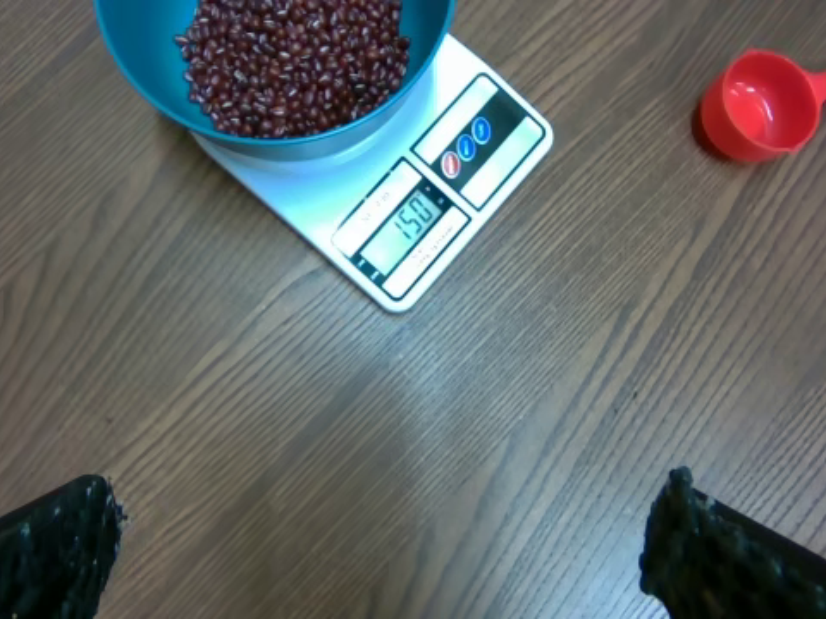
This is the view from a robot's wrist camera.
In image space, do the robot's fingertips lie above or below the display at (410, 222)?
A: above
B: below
B
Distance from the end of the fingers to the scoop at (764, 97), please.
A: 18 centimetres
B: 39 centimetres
B
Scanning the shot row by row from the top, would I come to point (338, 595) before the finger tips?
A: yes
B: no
B
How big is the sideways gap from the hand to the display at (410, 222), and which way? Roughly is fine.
1 centimetre to the right
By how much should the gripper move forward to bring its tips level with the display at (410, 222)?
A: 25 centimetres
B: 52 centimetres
A
